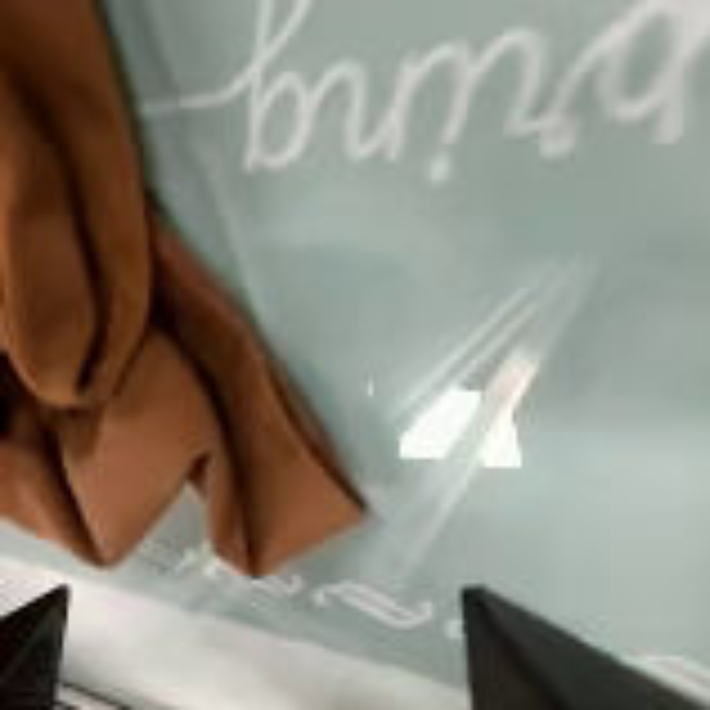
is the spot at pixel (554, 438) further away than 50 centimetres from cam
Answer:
Nope
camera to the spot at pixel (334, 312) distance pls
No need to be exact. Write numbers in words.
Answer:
Twenty-one centimetres
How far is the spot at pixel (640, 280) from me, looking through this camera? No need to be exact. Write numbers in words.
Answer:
Seventeen centimetres
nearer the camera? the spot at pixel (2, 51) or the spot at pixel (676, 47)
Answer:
The spot at pixel (676, 47)
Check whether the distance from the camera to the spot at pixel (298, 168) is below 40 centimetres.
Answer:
Yep
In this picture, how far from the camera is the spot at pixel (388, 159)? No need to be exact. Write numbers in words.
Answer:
Eighteen centimetres
